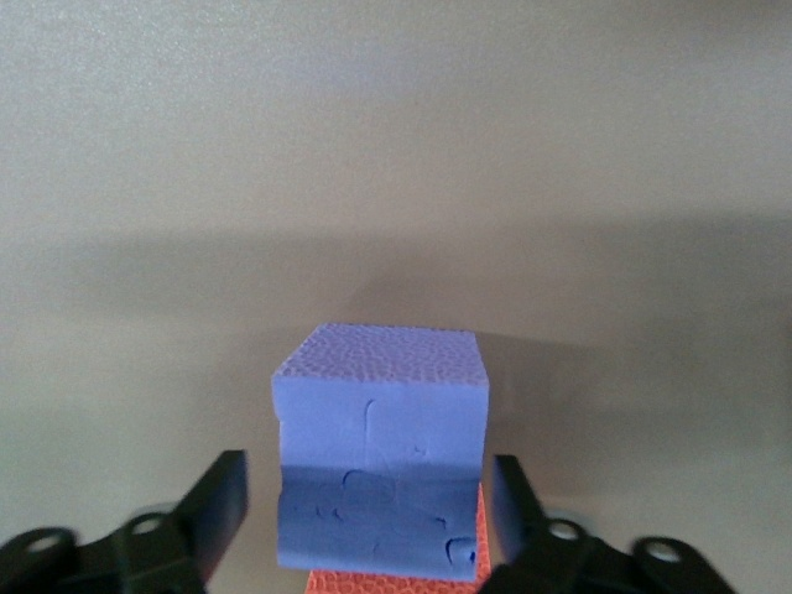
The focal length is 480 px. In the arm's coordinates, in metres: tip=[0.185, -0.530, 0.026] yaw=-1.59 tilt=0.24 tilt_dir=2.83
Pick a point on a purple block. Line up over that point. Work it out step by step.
Purple block: at (378, 469)
Where the gripper would land: (380, 428)
Error right in the picture ≈ 0.008 m
Error up in the picture ≈ 0.031 m, ignoring height (the point only appears below the landing spot because of the viewpoint)
Picture right, in the arm's axes = (cos(yaw), sin(yaw)) = (cos(-1.59), sin(-1.59)) = (-0.019, -1.000)
Picture up, in the arm's axes = (-sin(yaw), cos(yaw)) = (1.000, -0.019)
Move = error right × picture right + error up × picture up = 0.008 × (-0.019, -1.000) + 0.031 × (1.000, -0.019) = (0.031, -0.009) m
Goal = tip + move = (0.185, -0.530) + (0.031, -0.009) = (0.216, -0.539) m
Length of the move = √(0.031² + (-0.009)²) = 0.032 m
Lined up before moving (within 0.02 m)? 0.032 ≥ 0.02, so no
